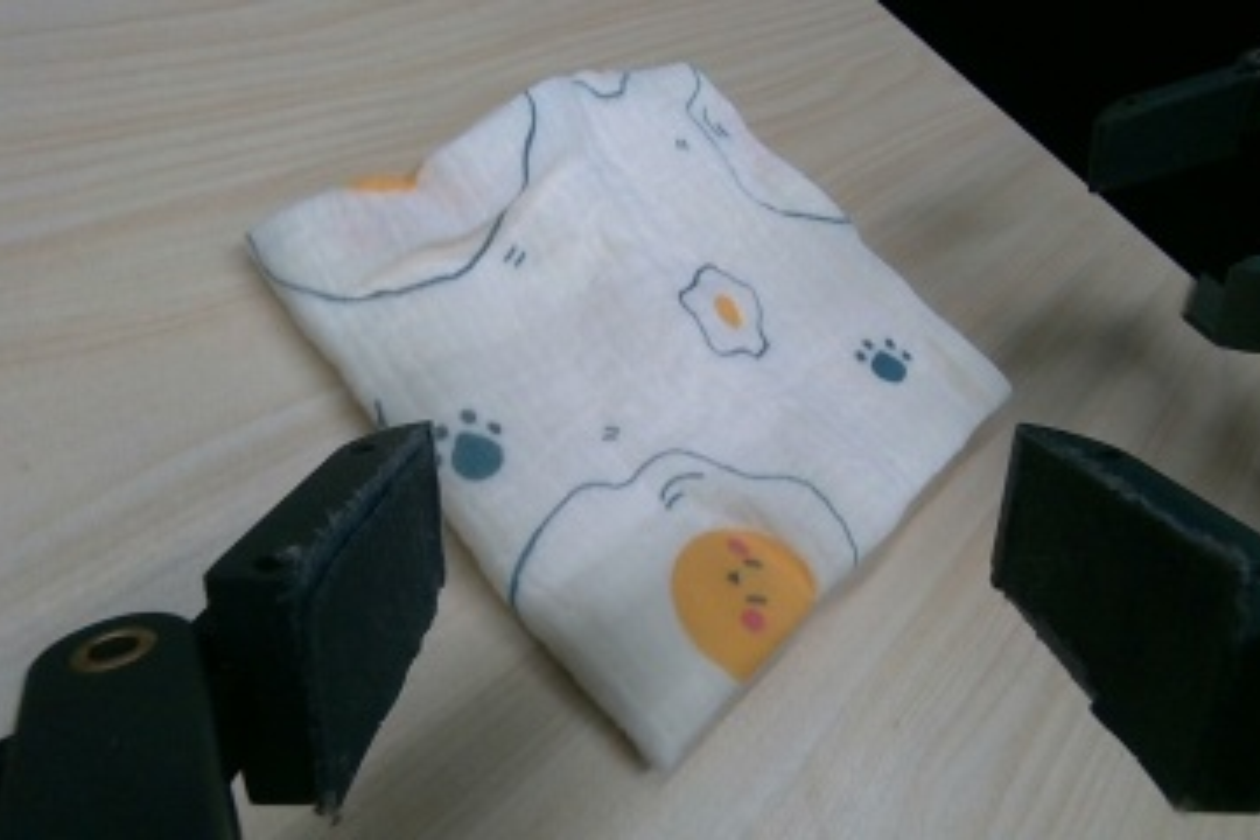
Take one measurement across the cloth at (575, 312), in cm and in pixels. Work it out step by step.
True size ≈ 13.4 cm
Edge pixels: (427, 161), (838, 582)
Size in pixels = √((838 − 427)² + (582 − 161)²) = 588 px
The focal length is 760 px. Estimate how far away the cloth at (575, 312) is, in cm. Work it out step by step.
Depth = focal length × true size / size in pixels = 760 × 13.4 / 588 = 17.3 cm
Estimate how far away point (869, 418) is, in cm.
19.8
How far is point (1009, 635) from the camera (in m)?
0.19
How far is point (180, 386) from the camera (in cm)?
15.1
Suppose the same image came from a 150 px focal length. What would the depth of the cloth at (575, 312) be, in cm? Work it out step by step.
Depth = focal length × true size / size in pixels = 150 × 13.4 / 588 = 3.4 cm
